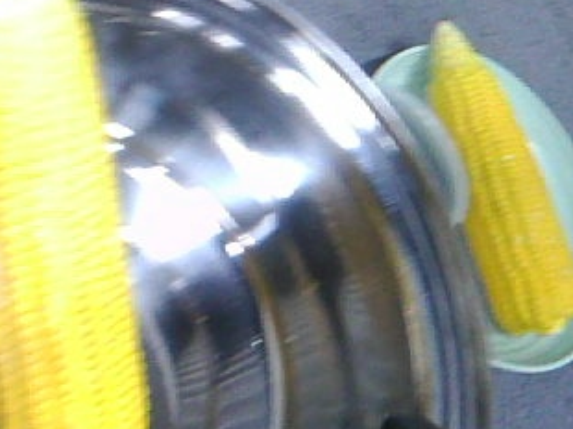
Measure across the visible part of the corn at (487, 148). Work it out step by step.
Real span ≈ 18.8 cm
Opposite edges: (446, 23), (550, 334)
Span in the image = √((550 - 446)² + (334 - 23)²) = 328 px
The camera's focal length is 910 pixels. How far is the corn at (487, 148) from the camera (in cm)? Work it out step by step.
Depth = focal length × real span / span in the image = 910 × 18.8 / 328 = 52.2 cm
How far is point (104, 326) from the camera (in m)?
0.269
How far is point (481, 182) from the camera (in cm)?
49.1
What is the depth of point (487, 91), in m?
0.510
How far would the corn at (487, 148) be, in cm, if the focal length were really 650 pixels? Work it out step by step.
Depth = focal length × real span / span in the image = 650 × 18.8 / 328 = 37.3 cm
